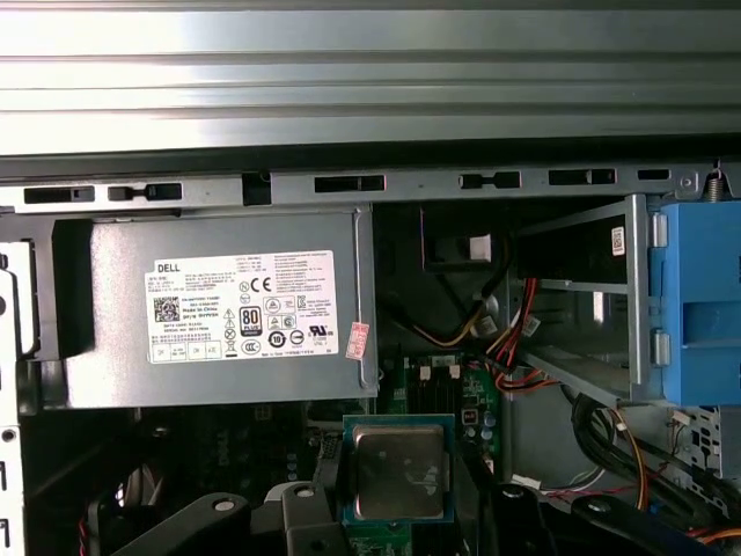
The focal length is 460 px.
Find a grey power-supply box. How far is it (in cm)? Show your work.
Position in the image: (225, 309)
Edges: (93, 314), (373, 300)
Apparent size = sqrt((373 - 93)^2 + (314 - 300)^2) = 280 px
Actual size ≈ 11.5 cm
Distance = focal length * actual size / apparent size = 460 * 11.5 / 280 = 18.9 cm
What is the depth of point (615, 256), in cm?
20.8
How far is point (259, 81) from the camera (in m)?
0.180
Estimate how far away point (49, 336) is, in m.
0.175
